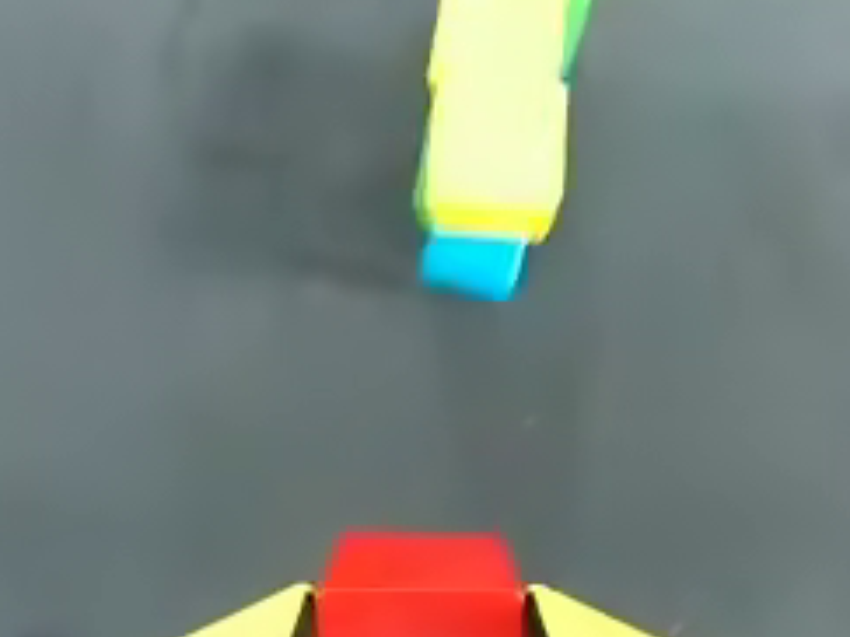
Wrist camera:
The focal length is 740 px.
If a radar at the camera scanned the scene, which of the blue cube near (x=456, y=264) or the red cube near (x=418, y=607) would give the shorter echo delay?
[1] the red cube
[2] the blue cube
Answer:
[1]
Were the photo printed and hung upside down on a wall, which of the blue cube near (x=456, y=264) or the red cube near (x=418, y=607) would be seen nearer the ceiling?
[1] the red cube
[2] the blue cube
Answer:
[1]
